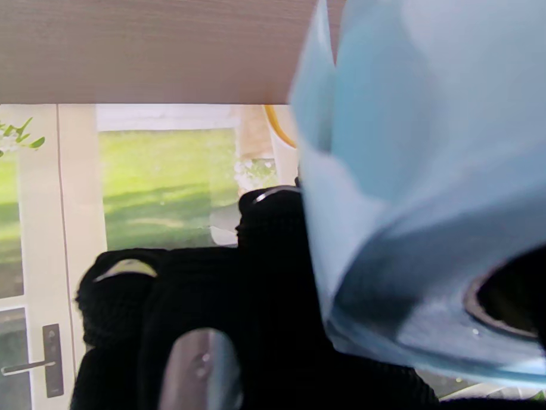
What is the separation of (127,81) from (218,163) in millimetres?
139

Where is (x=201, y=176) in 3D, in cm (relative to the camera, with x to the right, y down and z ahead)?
(-9.0, -3.6, 40.5)

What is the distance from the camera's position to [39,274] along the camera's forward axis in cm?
34.4

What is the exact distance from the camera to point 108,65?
29.5 cm

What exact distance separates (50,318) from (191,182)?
0.21 meters

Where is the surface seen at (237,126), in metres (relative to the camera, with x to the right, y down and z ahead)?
(-0.048, -0.106, 0.438)

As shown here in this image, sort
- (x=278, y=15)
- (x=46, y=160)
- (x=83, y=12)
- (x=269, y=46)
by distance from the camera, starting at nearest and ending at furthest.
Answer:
(x=83, y=12) → (x=278, y=15) → (x=269, y=46) → (x=46, y=160)

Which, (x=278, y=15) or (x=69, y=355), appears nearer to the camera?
(x=278, y=15)

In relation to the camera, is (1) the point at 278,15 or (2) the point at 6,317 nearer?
(1) the point at 278,15

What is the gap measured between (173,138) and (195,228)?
0.387 feet

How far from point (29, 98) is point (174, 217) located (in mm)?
199

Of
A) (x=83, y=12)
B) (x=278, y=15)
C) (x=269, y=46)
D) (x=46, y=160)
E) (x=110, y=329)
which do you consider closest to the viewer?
(x=110, y=329)

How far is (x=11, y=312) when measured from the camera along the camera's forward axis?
333 mm

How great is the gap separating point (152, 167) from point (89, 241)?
0.11m

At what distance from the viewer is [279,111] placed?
1.526 feet

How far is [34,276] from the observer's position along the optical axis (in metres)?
0.34

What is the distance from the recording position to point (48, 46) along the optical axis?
0.25 metres

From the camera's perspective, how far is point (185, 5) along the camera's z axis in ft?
0.74

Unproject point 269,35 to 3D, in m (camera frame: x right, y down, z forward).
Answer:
(-0.004, -0.148, 0.282)

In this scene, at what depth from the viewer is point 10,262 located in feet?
1.11

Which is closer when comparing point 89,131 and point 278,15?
point 278,15

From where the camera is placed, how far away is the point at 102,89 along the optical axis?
0.34m

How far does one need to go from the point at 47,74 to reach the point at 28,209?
150mm
